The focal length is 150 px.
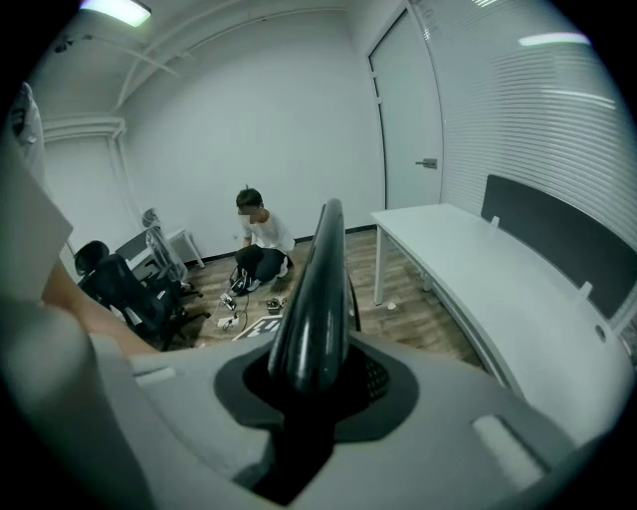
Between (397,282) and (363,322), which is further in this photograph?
(397,282)

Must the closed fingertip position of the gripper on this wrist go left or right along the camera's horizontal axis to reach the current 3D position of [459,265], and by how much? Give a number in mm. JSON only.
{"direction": "right", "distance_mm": 445}

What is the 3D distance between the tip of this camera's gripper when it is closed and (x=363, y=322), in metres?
1.118

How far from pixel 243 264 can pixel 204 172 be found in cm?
152.1

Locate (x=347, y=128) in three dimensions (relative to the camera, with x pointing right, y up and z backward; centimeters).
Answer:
(33.0, 153.4, -149.2)

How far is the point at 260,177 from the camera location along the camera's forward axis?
5.756 ft

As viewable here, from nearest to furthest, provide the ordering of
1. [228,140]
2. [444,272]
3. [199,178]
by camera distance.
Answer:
[444,272] < [228,140] < [199,178]

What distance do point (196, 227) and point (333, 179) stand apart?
2241mm

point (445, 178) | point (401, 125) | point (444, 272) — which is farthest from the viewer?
point (401, 125)

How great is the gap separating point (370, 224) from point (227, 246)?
2.314m

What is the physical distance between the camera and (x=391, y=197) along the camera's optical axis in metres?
1.670

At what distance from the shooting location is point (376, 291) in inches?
42.94

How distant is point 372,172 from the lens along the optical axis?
177.2 cm

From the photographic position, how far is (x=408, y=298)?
1155mm

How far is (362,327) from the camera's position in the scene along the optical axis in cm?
103.5

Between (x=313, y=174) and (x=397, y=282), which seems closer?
(x=397, y=282)

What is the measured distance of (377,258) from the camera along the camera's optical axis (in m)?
0.948

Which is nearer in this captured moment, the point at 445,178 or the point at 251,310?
the point at 445,178

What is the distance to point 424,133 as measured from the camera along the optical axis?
2.685 feet

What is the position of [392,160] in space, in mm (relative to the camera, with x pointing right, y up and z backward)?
(801, 1050, -1416)

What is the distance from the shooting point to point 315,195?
192.8cm

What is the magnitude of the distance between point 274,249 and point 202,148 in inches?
70.30

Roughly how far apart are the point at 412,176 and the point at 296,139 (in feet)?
4.549

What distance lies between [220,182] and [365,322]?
238.6 cm

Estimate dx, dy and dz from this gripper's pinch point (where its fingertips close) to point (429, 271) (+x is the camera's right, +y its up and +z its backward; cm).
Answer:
(34.5, 0.2, -29.8)

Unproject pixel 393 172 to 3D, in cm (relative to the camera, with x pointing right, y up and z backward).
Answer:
(82.2, 92.7, -146.9)

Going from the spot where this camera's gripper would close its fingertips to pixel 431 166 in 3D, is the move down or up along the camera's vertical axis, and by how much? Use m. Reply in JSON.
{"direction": "up", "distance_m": 0.721}
